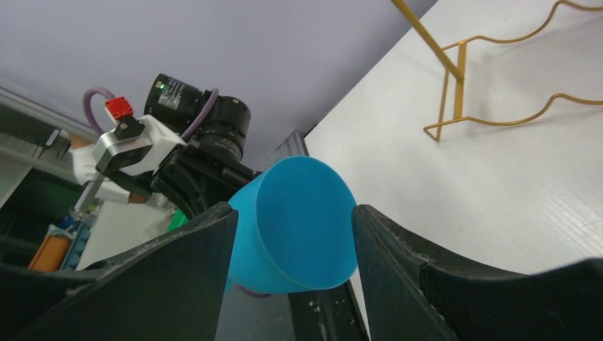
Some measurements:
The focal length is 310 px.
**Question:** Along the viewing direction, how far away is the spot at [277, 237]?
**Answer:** roughly 17.1 centimeters

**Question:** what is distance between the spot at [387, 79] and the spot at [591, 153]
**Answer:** roughly 40.1 centimeters

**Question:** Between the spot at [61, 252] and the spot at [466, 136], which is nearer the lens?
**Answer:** the spot at [466, 136]

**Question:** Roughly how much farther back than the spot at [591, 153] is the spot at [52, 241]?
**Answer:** roughly 176.8 centimeters

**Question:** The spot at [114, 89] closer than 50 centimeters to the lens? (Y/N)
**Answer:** N

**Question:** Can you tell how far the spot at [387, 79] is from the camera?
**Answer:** roughly 67.1 centimeters

